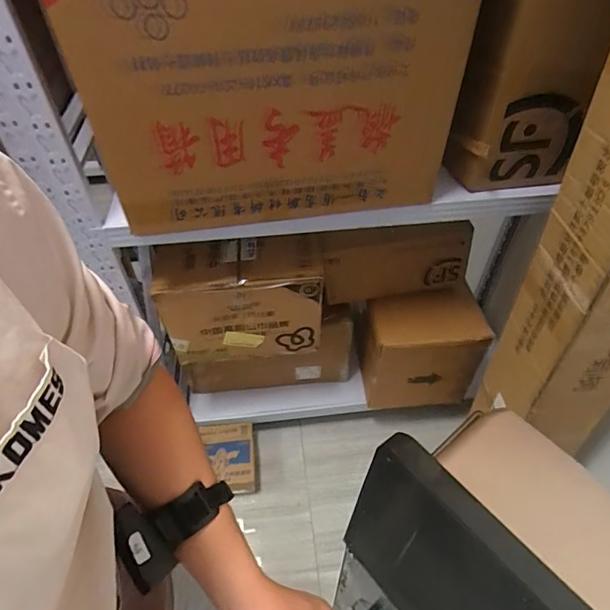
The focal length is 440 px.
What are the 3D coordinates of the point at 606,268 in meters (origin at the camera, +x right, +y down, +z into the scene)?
(0.460, -0.056, 0.670)

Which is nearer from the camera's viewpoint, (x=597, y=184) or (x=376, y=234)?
(x=597, y=184)

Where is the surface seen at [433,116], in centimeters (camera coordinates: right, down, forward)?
(22.5, -33.0, 76.7)

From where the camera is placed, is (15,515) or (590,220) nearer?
(15,515)

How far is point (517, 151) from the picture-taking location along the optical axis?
824 millimetres

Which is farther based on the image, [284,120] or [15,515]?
[284,120]

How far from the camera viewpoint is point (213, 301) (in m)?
1.040

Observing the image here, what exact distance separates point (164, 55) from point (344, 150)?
31.2 centimetres

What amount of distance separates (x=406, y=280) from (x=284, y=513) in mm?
817

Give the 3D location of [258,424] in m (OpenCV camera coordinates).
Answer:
(-0.159, 0.406, 1.489)

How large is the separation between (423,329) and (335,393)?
446 mm

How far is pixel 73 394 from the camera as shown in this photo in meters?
0.241

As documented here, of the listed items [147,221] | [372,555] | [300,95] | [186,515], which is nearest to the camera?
[186,515]

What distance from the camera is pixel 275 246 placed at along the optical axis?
3.573 feet

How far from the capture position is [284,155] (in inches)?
29.68

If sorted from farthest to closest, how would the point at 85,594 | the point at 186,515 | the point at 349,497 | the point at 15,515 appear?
1. the point at 349,497
2. the point at 186,515
3. the point at 85,594
4. the point at 15,515

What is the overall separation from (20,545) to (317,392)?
1326 millimetres

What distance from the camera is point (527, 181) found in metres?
0.880

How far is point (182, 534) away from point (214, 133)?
1.871ft

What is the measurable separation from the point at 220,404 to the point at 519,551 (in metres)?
1.197

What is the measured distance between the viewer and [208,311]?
1.066 metres

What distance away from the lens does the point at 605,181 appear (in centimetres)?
65.6

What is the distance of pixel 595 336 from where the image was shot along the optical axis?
30.46 inches
